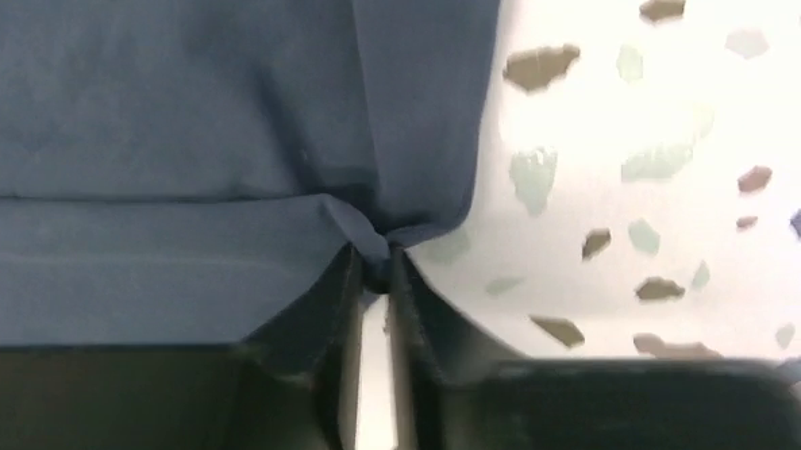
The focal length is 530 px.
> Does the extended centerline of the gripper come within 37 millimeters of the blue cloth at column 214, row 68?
no
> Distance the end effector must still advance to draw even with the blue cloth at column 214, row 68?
Estimated 37 millimeters.
